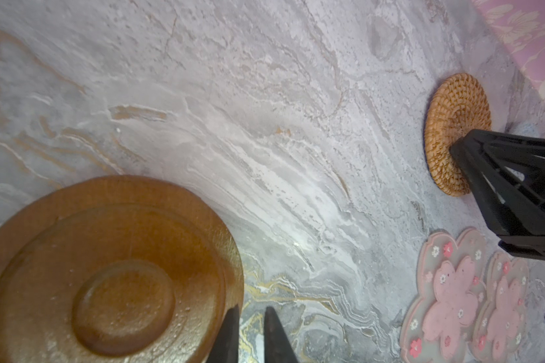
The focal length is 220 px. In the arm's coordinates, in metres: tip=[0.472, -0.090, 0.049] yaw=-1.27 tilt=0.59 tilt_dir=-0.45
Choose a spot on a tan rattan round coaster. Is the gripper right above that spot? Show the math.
Tan rattan round coaster: at (458, 113)
Going straight down, the gripper lands at: (230, 293)
Error right in the picture: about 0.225 m
Error up in the picture: about 0.114 m
Picture right, in the arm's axes = (cos(yaw), sin(yaw)) = (cos(-1.27), sin(-1.27)) = (0.296, -0.955)
Picture up, in the arm's axes = (-sin(yaw), cos(yaw)) = (0.955, 0.296)
Move = error right * picture right + error up * picture up = 0.225 * (0.296, -0.955) + 0.114 * (0.955, 0.296) = (0.175, -0.181) m
Goal = tip + move = (0.472, -0.090) + (0.175, -0.181) = (0.647, -0.271) m
Distance to move = sqrt(0.175^2 + (-0.181)^2) = 0.252 m
Lined up (within 0.02 m)? 0.252 >= 0.02, so no
